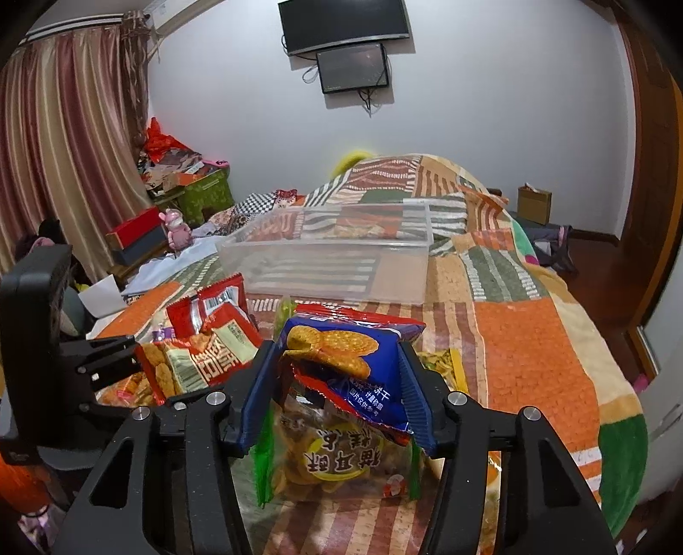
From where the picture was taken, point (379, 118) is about 1369 mm away.
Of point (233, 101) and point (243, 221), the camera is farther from point (233, 101).
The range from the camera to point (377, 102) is 1313 mm.
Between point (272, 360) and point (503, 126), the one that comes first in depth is point (272, 360).
